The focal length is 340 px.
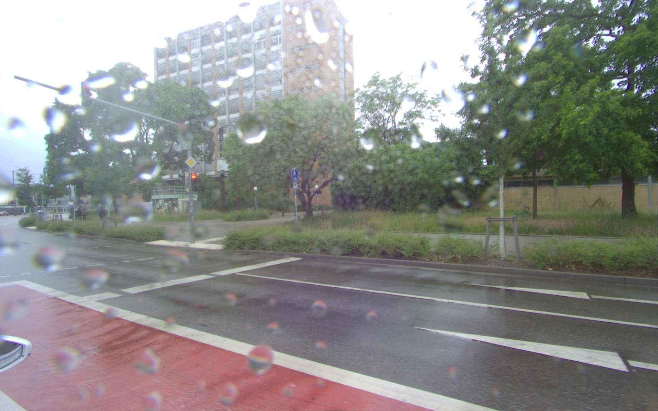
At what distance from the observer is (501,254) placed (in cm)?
876

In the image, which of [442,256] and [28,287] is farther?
[442,256]

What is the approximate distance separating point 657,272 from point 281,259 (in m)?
8.99

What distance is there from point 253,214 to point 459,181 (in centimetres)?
1772

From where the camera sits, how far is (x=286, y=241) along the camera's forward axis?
1171 centimetres

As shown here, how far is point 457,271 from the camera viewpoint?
827cm

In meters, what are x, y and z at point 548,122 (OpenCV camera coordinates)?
(5.28, -2.08, 8.10)

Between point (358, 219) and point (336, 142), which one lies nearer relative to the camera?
point (358, 219)

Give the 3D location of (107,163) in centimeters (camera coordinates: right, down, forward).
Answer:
(-1379, -289, 2085)

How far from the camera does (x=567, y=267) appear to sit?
7649mm

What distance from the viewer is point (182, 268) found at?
913cm

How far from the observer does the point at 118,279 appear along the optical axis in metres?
7.52

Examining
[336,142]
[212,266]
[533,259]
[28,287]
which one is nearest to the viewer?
[28,287]

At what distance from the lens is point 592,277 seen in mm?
6984

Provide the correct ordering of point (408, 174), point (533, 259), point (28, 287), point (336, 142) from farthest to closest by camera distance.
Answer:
point (336, 142) → point (408, 174) → point (533, 259) → point (28, 287)

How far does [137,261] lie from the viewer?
33.5ft

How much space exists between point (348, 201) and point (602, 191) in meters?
18.5

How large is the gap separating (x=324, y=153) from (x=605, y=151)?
51.0 feet

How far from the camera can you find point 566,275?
7.23m

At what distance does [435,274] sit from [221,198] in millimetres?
42520

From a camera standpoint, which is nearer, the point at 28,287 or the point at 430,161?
the point at 28,287

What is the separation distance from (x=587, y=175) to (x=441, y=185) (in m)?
10.3

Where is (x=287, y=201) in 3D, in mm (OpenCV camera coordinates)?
(-6073, -1421, 48032)
